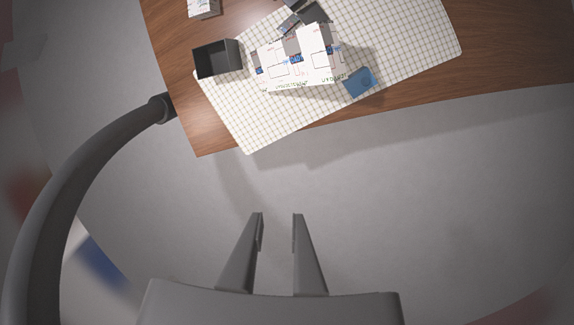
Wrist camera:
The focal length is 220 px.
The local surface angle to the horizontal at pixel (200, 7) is 0 degrees.
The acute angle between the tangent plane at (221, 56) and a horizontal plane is 0 degrees.
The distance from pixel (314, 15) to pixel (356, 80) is 6.7 inches.
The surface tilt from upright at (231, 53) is 0 degrees.
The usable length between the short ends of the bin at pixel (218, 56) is 3.2 inches.
